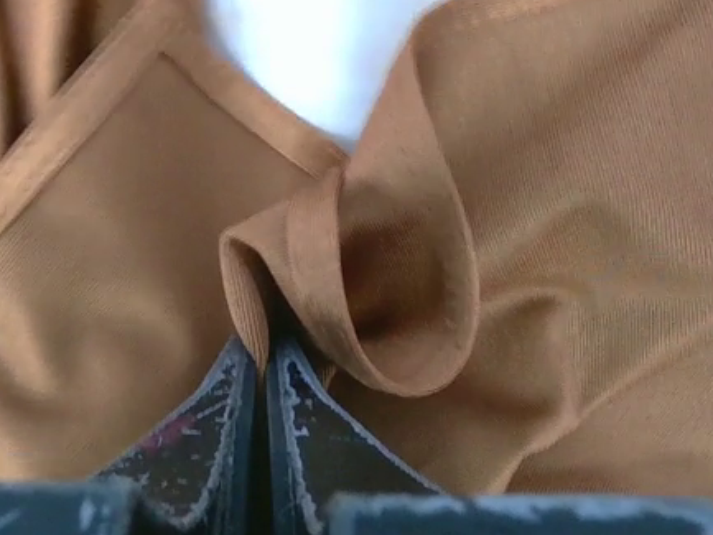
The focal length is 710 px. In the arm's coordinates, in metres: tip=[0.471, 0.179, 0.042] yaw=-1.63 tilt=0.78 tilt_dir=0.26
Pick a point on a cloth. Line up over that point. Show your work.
Cloth: pixel (624, 277)
Where the gripper would land: (276, 338)
Error right in the image ≈ 0.069 m
Error up in the image ≈ 0.018 m
Image right, in the arm's axes = (cos(yaw), sin(yaw)) = (cos(-1.63), sin(-1.63)) = (-0.059, -0.998)
Image up, in the arm's axes = (-sin(yaw), cos(yaw)) = (0.998, -0.059)
Move = error right × image right + error up × image up = 0.069 × (-0.059, -0.998) + 0.018 × (0.998, -0.059) = (0.014, -0.070) m
Target = tip + move = (0.471, 0.179) + (0.014, -0.070) = (0.485, 0.109) m
Distance to move = √(0.014² + (-0.070)²) = 0.071 m
Already lined up (within 0.02 m)? 0.071 ≥ 0.02, so no
